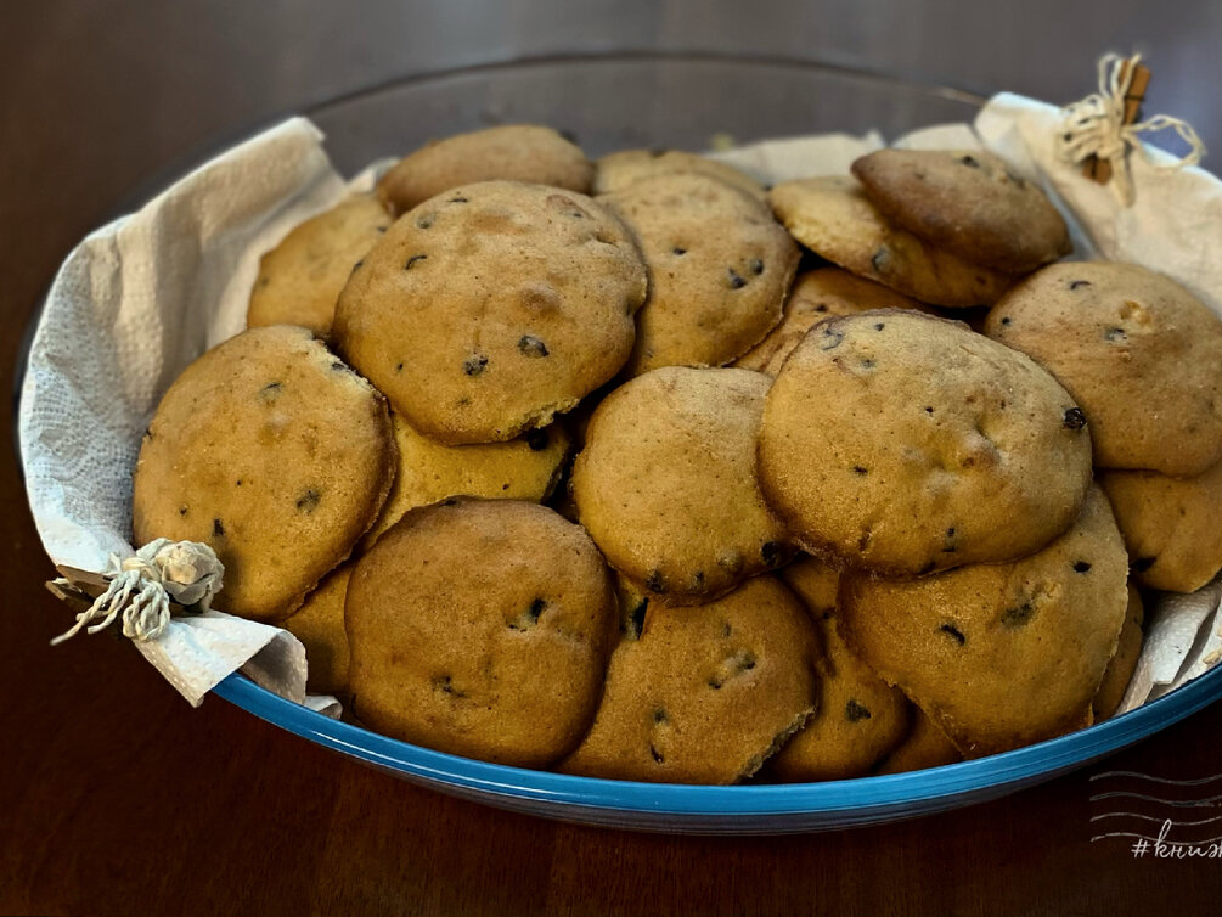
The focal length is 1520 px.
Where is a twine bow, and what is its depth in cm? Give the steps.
Location: (151, 588)
Edge pixels: (52, 640), (217, 557)
Span in the image = √((217 - 52)² + (640 - 557)²) = 185 px
True span ≈ 4.2 cm
Depth = focal length × true span / span in the image = 1520 × 4.2 / 185 = 34.5 cm
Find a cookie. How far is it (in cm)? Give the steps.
Location: (917, 446)
Edge pixels: (762, 423), (1090, 472)
Span in the image = √((1090 - 762)² + (472 - 423)²) = 332 px
True span ≈ 7.5 cm
Depth = focal length × true span / span in the image = 1520 × 7.5 / 332 = 34.3 cm
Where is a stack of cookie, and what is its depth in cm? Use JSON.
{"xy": [703, 460], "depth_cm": 35.5}
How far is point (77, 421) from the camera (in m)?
0.398
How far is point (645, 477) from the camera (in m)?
0.354
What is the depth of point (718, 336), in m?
0.391
